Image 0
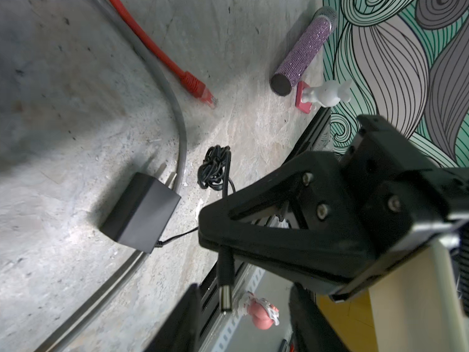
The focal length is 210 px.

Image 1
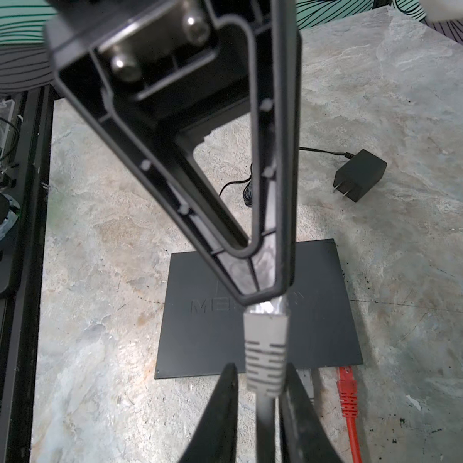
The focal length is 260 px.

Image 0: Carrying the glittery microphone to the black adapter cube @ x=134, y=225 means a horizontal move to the left in the frame.
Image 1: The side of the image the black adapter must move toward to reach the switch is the left.
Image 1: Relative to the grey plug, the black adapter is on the right in the image.
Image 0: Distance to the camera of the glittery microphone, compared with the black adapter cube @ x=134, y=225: farther.
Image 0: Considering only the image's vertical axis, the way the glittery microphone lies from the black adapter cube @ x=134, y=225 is up.
